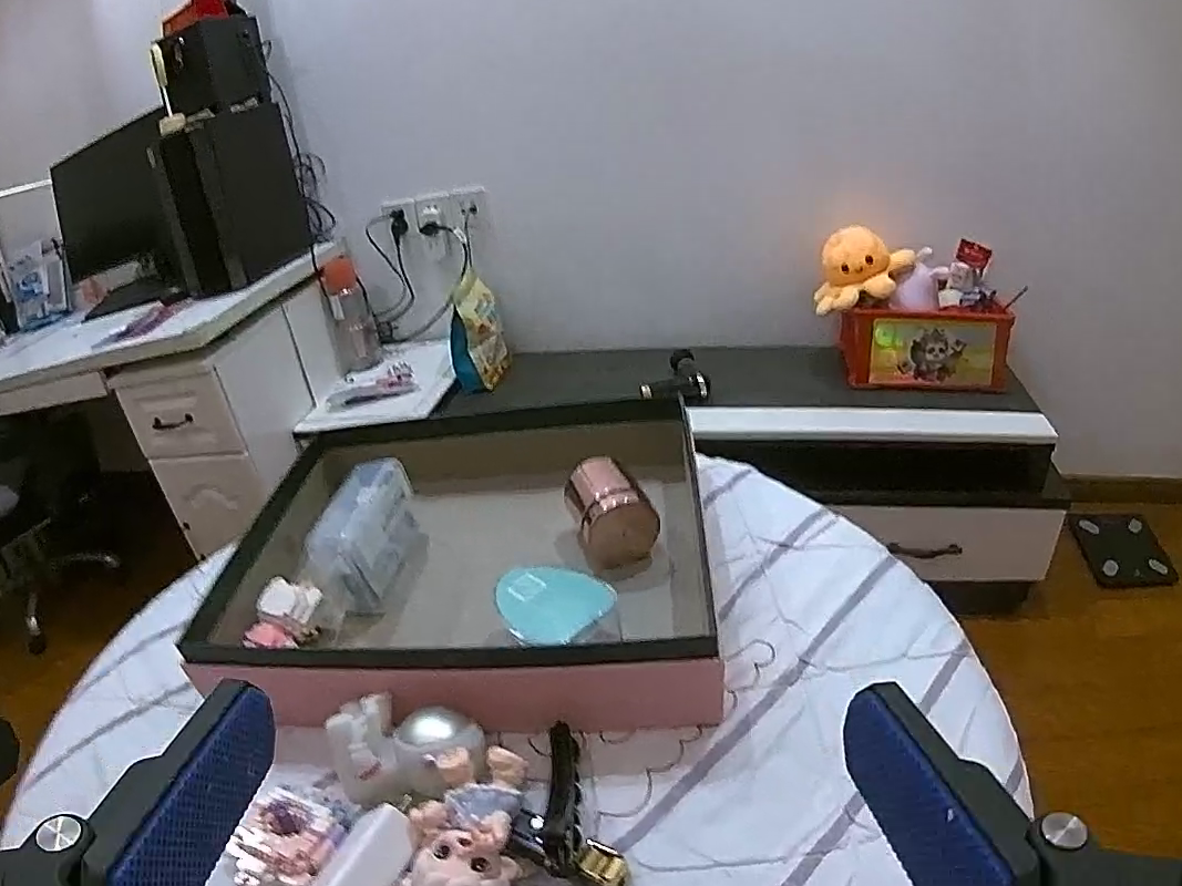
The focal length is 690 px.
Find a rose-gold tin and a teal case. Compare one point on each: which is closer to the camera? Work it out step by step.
Rose-gold tin: at (615, 513), depth ≈ 38.7 cm
Teal case: at (555, 605), depth ≈ 33.8 cm
Compare the depths: 33.8 < 38.7
Closer: teal case
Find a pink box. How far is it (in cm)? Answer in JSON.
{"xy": [455, 691], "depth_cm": 30.8}
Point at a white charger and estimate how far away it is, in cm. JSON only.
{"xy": [359, 865], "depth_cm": 23.4}
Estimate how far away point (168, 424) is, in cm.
119.1
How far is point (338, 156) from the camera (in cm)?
136.4
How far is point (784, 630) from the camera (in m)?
0.35
